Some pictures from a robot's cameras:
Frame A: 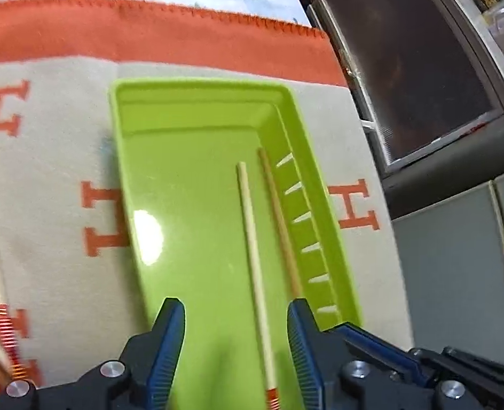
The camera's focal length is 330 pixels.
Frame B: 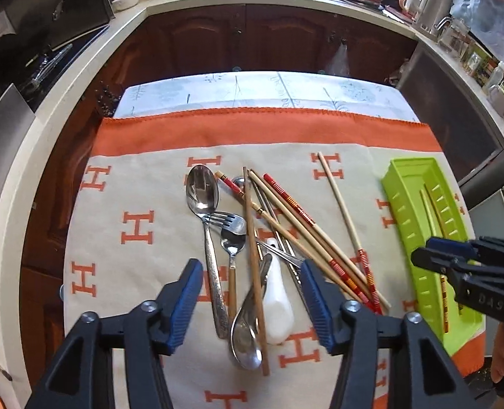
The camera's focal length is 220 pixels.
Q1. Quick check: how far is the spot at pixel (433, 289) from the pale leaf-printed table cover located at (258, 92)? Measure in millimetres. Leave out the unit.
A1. 420

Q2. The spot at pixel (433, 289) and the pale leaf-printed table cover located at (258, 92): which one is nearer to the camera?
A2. spot at pixel (433, 289)

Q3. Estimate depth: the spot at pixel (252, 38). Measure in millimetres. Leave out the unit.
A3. 652

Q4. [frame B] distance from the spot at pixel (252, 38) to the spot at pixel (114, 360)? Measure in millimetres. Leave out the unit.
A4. 945

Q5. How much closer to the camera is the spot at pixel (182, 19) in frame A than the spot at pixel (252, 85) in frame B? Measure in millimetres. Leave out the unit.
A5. 130

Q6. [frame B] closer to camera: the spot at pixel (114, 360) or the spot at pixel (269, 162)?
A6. spot at pixel (114, 360)

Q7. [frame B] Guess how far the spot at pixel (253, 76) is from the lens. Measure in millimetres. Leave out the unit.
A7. 397

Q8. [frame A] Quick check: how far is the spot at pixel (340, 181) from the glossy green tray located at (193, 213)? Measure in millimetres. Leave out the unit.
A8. 126

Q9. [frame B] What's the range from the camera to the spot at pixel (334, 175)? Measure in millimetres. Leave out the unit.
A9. 295

